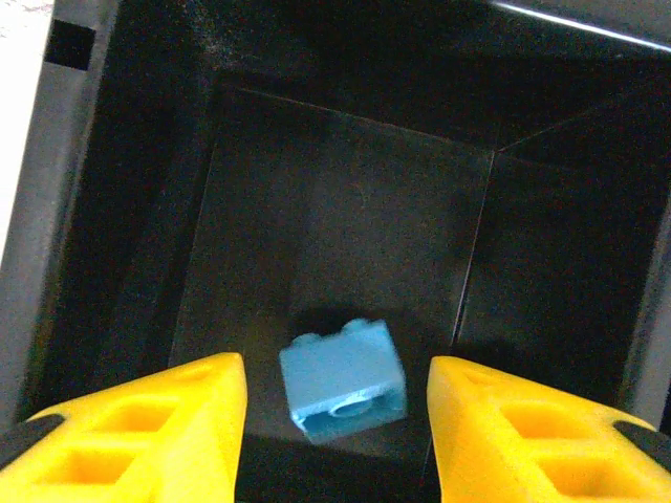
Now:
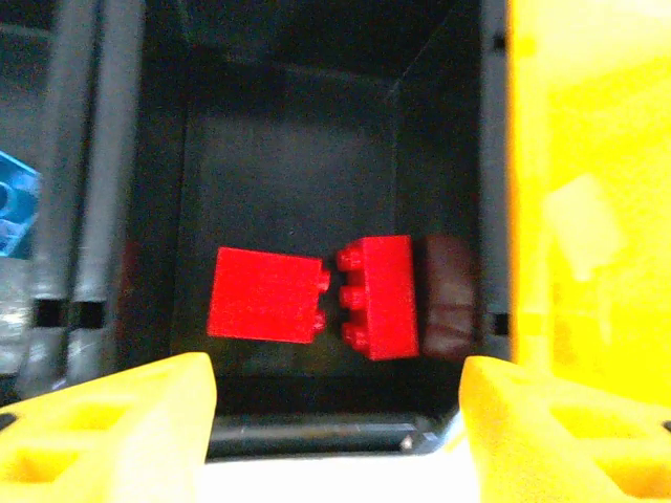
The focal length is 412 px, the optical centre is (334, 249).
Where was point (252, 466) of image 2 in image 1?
out of view
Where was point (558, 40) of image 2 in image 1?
out of view
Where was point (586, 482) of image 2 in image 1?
on the gripper
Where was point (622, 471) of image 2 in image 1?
on the gripper
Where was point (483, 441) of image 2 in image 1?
on the gripper
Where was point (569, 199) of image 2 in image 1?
out of view
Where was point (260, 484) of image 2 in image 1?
out of view
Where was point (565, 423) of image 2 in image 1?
on the gripper
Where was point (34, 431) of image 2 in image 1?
on the gripper
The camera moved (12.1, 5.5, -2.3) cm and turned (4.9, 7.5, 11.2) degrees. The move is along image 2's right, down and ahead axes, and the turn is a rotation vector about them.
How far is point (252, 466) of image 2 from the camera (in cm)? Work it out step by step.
Match in image 1: out of view, so can't triangulate
Depth ≈ 17.9 cm
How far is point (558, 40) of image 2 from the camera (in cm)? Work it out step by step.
Match in image 1: out of view, so can't triangulate
Depth ≈ 16.7 cm
